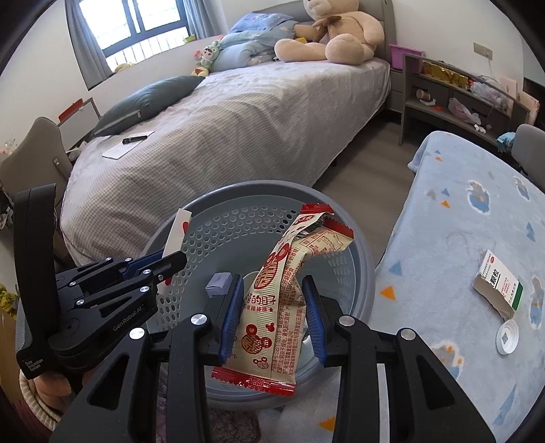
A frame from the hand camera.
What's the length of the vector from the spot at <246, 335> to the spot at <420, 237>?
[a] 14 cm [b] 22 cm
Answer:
b
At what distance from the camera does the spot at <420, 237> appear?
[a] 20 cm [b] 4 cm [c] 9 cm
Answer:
a
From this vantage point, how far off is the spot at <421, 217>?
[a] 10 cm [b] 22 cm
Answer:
b
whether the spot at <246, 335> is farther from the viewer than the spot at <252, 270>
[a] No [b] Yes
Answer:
a
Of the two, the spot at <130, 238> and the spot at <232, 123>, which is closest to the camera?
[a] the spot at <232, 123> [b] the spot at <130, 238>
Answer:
b
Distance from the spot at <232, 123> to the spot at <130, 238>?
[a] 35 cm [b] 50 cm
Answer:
a
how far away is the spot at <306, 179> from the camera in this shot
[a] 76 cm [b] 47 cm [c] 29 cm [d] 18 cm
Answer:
a
